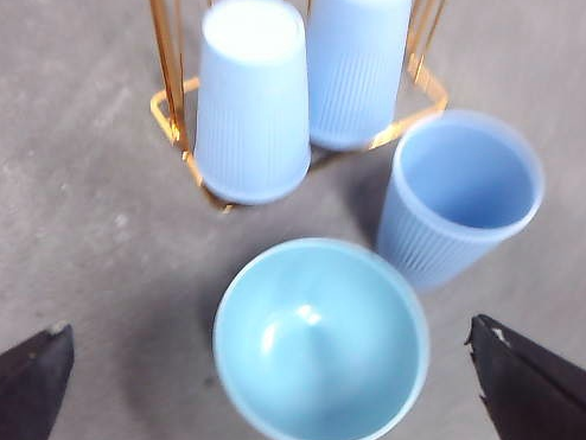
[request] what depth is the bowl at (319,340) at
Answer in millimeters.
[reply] Roughly 357 mm.
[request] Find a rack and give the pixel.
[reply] (170,51)
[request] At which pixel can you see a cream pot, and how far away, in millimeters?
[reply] No cream pot visible.
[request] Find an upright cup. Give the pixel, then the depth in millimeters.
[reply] (462,196), 365 mm
